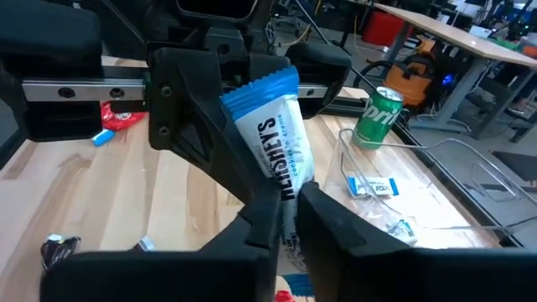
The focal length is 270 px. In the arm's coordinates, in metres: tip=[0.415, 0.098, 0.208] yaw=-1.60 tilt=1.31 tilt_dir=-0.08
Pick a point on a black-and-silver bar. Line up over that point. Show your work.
Black-and-silver bar: at (96, 89)
Spot straight below the gripper: (293, 195)
Error right in the image ≈ -0.093 m
Error up in the image ≈ 0.039 m
Image right, in the arm's axes = (cos(yaw), sin(yaw)) = (cos(-1.60), sin(-1.60)) = (-0.029, -1.000)
Image up, in the arm's axes = (-sin(yaw), cos(yaw)) = (1.000, -0.029)
Move = error right × image right + error up × image up = -0.093 × (-0.029, -1.000) + 0.039 × (1.000, -0.029) = (0.042, 0.092) m
Goal = tip + move = (0.415, 0.098) + (0.042, 0.092) = (0.457, 0.190) m
Length of the move = √(0.042² + 0.092²) = 0.101 m
Lined up before the move (within 0.02 m)? 0.101 ≥ 0.02, so no
